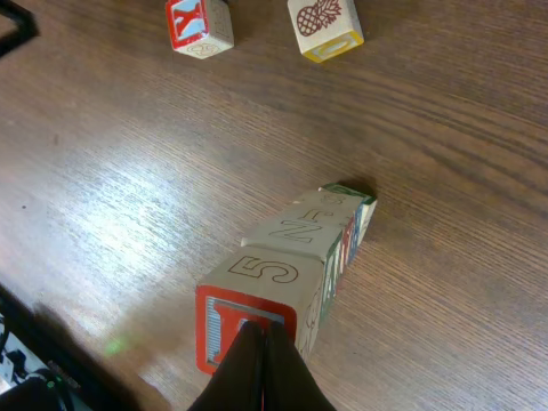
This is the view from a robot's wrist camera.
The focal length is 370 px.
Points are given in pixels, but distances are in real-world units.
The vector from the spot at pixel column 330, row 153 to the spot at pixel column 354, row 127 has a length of 0.022 metres.
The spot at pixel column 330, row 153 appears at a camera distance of 0.237 metres.
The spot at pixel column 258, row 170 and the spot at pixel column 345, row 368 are 0.149 metres apart.
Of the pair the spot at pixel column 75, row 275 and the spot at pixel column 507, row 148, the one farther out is the spot at pixel column 75, row 275.
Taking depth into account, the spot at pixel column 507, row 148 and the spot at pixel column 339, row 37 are 0.106 metres apart.
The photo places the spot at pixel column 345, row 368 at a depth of 0.255 metres.
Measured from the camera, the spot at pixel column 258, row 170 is 0.260 metres away.
